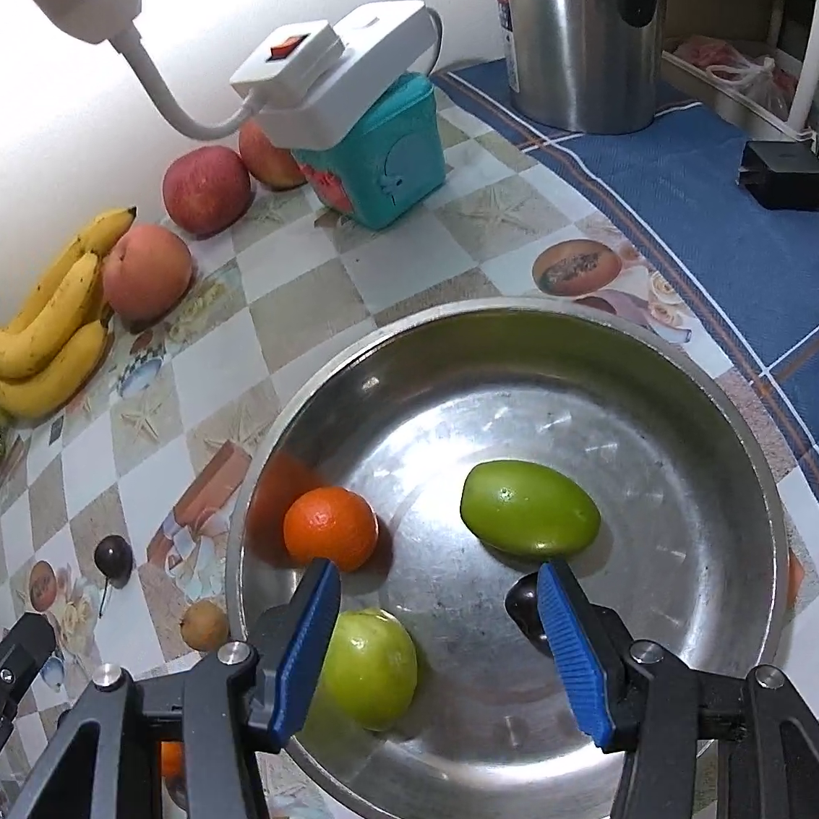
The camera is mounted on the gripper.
Question: In this picture, how far from the camera is the teal box?
a: 8.4 inches b: 15.8 inches
Answer: a

Question: For this image, determine the depth of the oval green fruit.
a: 2.9 inches b: 6.3 inches
Answer: b

Question: What would a ruler say the oval green fruit is, lengthwise?
a: 4.8 inches b: 2.2 inches
Answer: b

Question: Before I do anything, I need to know how wide the oval green fruit is.
a: 0.5 inches b: 1.5 inches c: 0.3 inches d: 0.9 inches
Answer: b

Question: Say the depth of the steel bowl.
a: 7.4 inches b: 25.2 inches c: 16.8 inches d: 11.2 inches
Answer: a

Question: I'd like the distance from the camera to the green apple.
a: 10.2 inches b: 3.6 inches c: 6.0 inches
Answer: c

